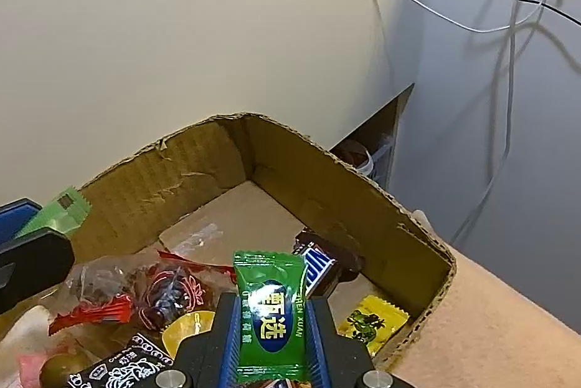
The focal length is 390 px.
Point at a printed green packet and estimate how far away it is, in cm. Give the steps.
Position in the image: (271, 278)
Edges: (269, 252), (273, 378)
Size in the image = sqrt((273 - 269)^2 + (378 - 252)^2) = 126 px
Actual size ≈ 4.1 cm
Distance = focal length * actual size / size in the image = 390 * 4.1 / 126 = 12.7 cm
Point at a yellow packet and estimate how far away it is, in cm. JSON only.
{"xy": [375, 320], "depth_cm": 18.8}
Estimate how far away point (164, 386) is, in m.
0.074
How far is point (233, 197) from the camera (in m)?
0.262
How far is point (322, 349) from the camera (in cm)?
9.0
